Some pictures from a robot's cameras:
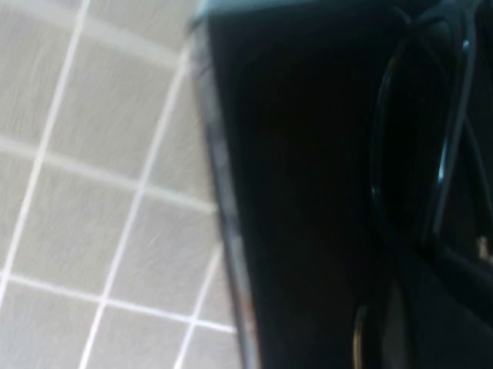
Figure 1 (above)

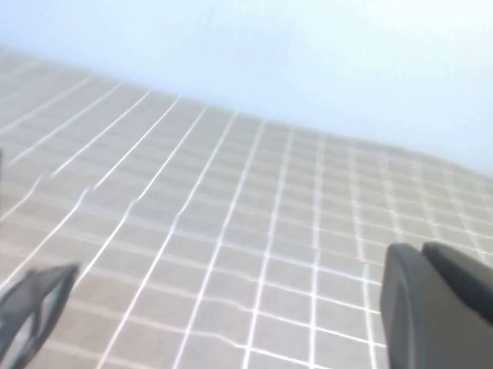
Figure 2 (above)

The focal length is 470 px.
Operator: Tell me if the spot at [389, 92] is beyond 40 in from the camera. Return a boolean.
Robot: False
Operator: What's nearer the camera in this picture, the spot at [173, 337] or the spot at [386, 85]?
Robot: The spot at [173, 337].
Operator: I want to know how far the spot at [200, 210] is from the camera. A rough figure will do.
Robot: 20 in.
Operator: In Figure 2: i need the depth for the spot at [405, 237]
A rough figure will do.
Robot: 21 in.
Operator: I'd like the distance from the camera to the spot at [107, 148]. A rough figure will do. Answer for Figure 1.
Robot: 7 in.
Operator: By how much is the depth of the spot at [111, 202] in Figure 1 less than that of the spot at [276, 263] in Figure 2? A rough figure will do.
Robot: 10 in.
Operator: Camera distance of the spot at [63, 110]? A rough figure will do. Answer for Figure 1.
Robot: 7 in.
